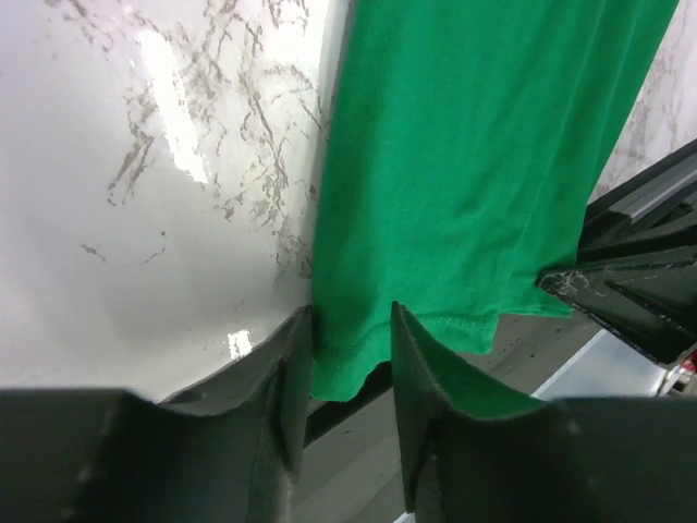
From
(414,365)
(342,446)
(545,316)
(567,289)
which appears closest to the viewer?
(414,365)

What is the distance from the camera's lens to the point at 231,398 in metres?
0.072

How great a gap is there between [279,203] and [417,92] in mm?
59

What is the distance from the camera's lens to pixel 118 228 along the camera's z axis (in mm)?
104

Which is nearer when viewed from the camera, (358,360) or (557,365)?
(358,360)

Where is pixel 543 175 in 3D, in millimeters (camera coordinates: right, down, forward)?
(91, -42, 203)

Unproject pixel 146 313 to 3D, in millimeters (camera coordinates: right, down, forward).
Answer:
(-57, 14, 117)

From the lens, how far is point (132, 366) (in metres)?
0.120

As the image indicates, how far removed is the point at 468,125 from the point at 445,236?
4.5 cm

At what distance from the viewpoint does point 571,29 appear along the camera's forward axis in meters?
0.177

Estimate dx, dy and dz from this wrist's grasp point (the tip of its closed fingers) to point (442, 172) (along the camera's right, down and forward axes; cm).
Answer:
(3.6, -5.4, 1.7)

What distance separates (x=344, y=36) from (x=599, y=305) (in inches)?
8.22

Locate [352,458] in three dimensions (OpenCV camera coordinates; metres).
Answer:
(-0.001, 0.095, 0.208)

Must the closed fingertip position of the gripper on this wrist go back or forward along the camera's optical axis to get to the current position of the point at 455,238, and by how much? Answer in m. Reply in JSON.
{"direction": "forward", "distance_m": 0.035}

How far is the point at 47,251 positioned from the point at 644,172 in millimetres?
376

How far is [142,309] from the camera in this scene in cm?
11.6

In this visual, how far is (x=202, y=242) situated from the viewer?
0.391ft

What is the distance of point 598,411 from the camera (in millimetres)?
33

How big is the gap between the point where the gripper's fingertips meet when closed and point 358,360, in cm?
1.8

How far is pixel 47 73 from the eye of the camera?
8.4 cm

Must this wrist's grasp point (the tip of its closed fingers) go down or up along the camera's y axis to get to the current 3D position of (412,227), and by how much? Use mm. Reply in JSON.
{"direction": "up", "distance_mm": 33}

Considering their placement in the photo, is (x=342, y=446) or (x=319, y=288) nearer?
(x=319, y=288)

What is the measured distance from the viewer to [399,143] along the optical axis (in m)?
0.144

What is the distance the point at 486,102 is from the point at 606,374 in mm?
424

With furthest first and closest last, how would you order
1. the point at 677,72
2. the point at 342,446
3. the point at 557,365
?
the point at 557,365 > the point at 677,72 > the point at 342,446

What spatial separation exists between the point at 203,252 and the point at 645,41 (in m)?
0.244

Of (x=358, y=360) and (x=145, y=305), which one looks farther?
(x=358, y=360)
